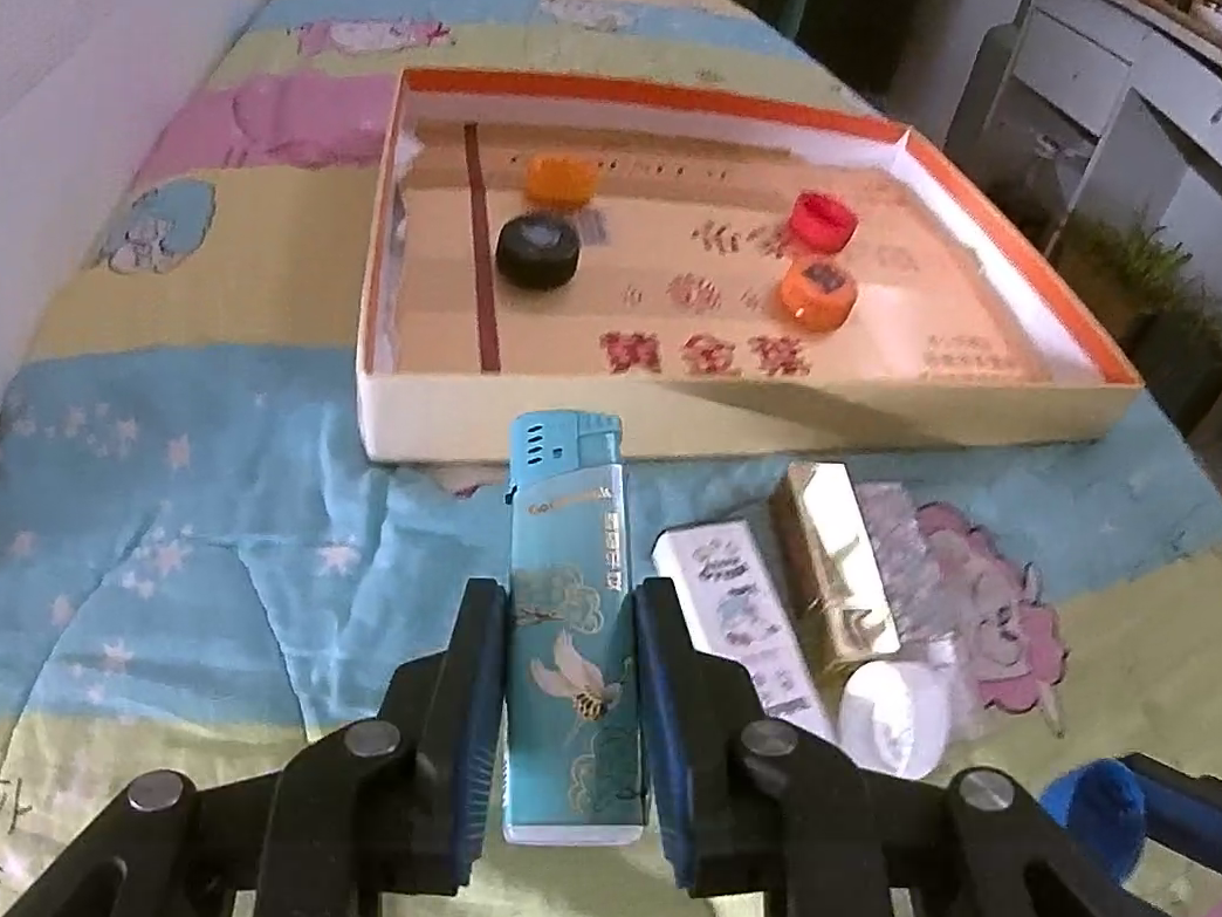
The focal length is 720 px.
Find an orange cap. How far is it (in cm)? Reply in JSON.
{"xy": [562, 179], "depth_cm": 28.3}
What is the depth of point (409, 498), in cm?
18.4
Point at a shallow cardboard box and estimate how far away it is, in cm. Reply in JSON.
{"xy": [700, 423], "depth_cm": 19.9}
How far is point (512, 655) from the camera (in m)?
0.115
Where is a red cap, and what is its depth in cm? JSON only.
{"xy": [823, 220], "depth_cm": 31.2}
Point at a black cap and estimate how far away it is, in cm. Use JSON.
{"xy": [539, 253], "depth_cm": 24.6}
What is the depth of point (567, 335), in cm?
23.9
